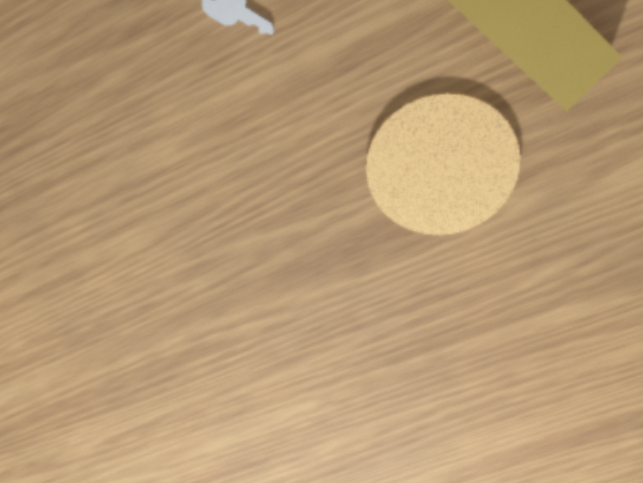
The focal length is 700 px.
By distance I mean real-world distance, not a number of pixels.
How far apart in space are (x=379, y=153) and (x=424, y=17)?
79mm

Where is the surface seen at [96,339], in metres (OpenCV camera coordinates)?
(-0.161, 0.070, 0.507)

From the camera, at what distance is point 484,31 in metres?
0.361

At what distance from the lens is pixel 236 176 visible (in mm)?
433

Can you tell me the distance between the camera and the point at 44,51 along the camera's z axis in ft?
1.314

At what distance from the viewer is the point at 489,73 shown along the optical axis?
39.1 cm

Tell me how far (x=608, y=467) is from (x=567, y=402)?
3.41 inches

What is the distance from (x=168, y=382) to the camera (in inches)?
20.71

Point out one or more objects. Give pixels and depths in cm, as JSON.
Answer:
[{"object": "coaster", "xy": [442, 163], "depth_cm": 41.6}, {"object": "block", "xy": [530, 20], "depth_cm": 35.6}, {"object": "key", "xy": [231, 5], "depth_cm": 37.9}]

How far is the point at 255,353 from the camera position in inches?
19.94

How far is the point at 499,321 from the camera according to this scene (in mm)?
480

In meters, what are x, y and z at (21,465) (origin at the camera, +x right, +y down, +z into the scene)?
(-0.248, 0.186, 0.583)

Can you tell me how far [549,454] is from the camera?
54.7 centimetres
